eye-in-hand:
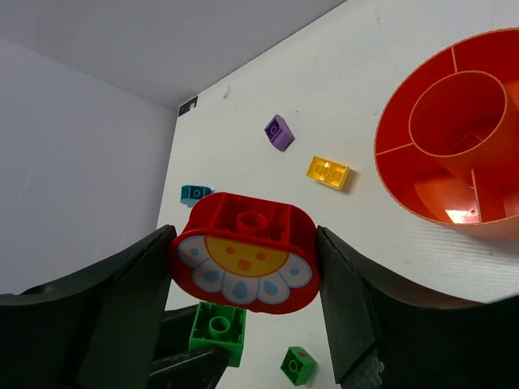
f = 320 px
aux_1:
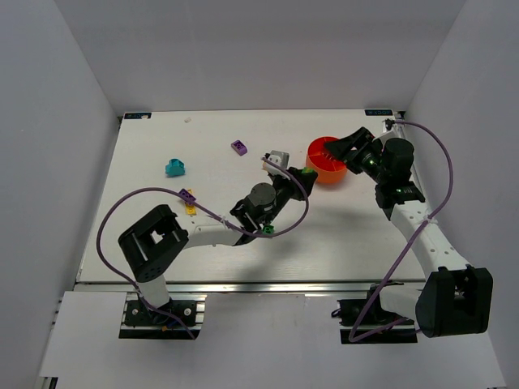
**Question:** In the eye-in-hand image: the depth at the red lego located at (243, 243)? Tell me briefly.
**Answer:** It's about 12.0 cm away.

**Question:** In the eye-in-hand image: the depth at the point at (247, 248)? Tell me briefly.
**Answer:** Roughly 12.1 cm from the viewpoint.

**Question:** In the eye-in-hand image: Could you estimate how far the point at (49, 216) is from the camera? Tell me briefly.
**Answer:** I'd estimate 76.4 cm.

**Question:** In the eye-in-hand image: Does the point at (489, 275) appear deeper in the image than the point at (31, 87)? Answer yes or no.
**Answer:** No

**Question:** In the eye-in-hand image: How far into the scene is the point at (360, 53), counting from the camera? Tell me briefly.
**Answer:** Somewhere near 45.3 cm.

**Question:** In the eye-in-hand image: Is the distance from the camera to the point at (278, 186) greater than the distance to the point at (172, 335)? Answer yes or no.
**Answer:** Yes

